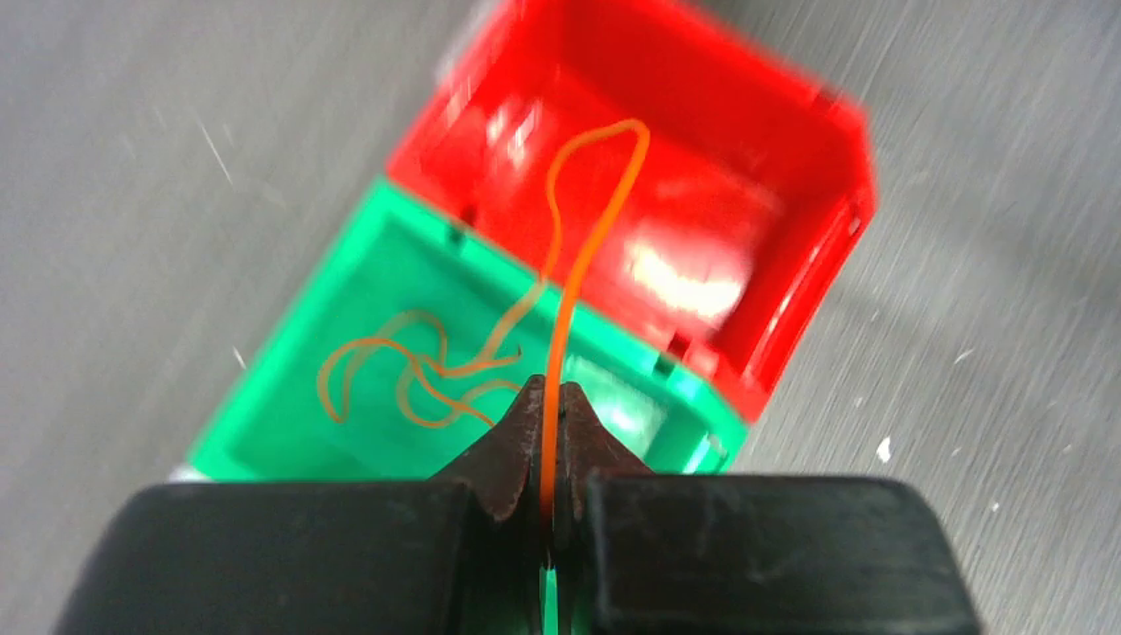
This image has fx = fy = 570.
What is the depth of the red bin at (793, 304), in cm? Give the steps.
Real size ≈ 18.1 cm
Edge pixels: (475, 41), (830, 283)
Size in pixels = √((830 − 475)² + (283 − 41)²) = 430 px
Distance = focal length × real size / size in pixels = 570 × 18.1 / 430 = 24.0 cm
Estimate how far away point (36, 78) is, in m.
0.281
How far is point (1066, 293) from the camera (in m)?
0.298
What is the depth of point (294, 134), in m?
0.285
